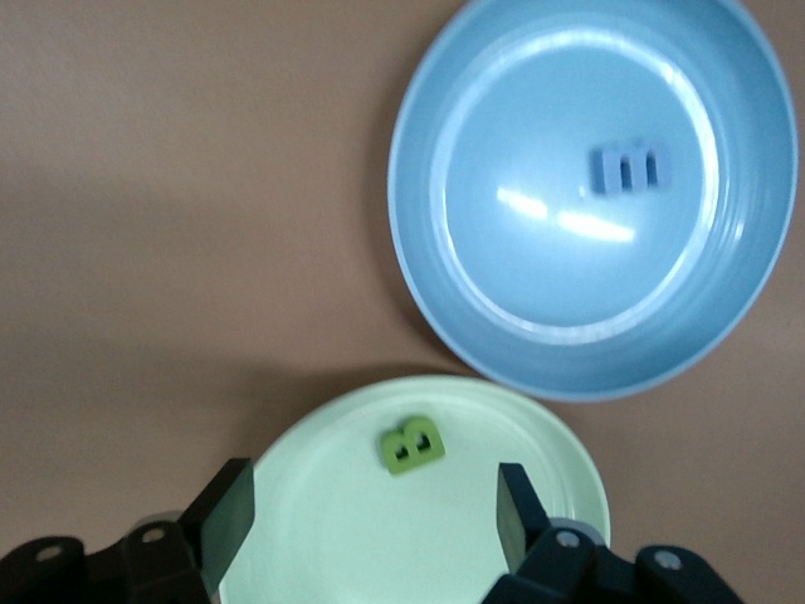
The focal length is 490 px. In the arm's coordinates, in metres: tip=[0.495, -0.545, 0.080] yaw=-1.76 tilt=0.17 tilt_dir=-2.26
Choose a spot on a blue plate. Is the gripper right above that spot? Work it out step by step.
Blue plate: pixel (594, 166)
Where the gripper would land: (363, 412)
Offset right in the image ≈ 0.117 m
Offset up in the image ≈ 0.114 m
Image right, in the arm's axes = (cos(yaw), sin(yaw)) = (cos(-1.76), sin(-1.76)) = (-0.188, -0.982)
Image up, in the arm's axes = (-sin(yaw), cos(yaw)) = (0.982, -0.188)
Move = offset right × image right + offset up × image up = 0.117 × (-0.188, -0.982) + 0.114 × (0.982, -0.188) = (0.090, -0.136) m
Goal = tip + move = (0.495, -0.545) + (0.090, -0.136) = (0.585, -0.681) m
Distance to move = √(0.090² + (-0.136)²) = 0.163 m
Lined up (within 0.02 m)? 0.163 ≥ 0.02, so no
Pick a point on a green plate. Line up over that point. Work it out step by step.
Green plate: pixel (354, 529)
Where the gripper would land: (363, 412)
Offset right in the image ≈ -0.007 m
Offset up in the image ≈ -0.066 m
Image right, in the arm's axes = (cos(yaw), sin(yaw)) = (cos(-1.76), sin(-1.76)) = (-0.188, -0.982)
Image up, in the arm's axes = (-sin(yaw), cos(yaw)) = (0.982, -0.188)
Move = offset right × image right + offset up × image up = -0.007 × (-0.188, -0.982) + (-0.066) × (0.982, -0.188) = (-0.063, 0.019) m
Goal = tip + move = (0.495, -0.545) + (-0.063, 0.019) = (0.432, -0.526) m
Distance to move = √((-0.063)² + 0.019²) = 0.066 m
Lined up to begin with (within 0.02 m)? 0.066 ≥ 0.02, so no
